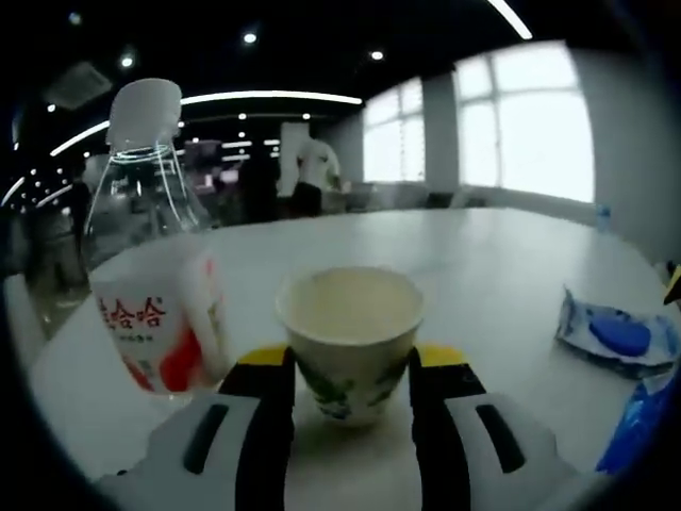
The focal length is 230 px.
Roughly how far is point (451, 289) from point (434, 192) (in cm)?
246.5

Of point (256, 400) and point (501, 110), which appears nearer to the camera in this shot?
point (256, 400)

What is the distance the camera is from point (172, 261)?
0.053 metres

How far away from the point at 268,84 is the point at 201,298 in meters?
4.570

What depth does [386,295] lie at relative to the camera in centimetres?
11.9

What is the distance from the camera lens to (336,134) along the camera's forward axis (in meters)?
5.253

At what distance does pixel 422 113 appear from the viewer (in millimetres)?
2765

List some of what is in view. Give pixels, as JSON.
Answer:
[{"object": "bottle", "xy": [152, 277]}, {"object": "cup", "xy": [350, 339]}]

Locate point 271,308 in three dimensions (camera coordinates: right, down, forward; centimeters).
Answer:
(-8.6, 6.5, 23.6)

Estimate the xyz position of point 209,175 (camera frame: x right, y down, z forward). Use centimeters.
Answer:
(-186.5, -99.4, 246.9)

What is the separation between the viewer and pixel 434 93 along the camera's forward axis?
8.095 ft

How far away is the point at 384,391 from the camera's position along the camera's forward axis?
91 millimetres

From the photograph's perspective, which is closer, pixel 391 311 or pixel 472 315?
pixel 391 311

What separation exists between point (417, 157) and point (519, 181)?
1.645 meters

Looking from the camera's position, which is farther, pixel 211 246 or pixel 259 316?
pixel 211 246

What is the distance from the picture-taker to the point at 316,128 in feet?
17.818

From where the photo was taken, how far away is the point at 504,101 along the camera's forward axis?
162.9 cm

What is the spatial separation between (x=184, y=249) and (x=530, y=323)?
28.3cm
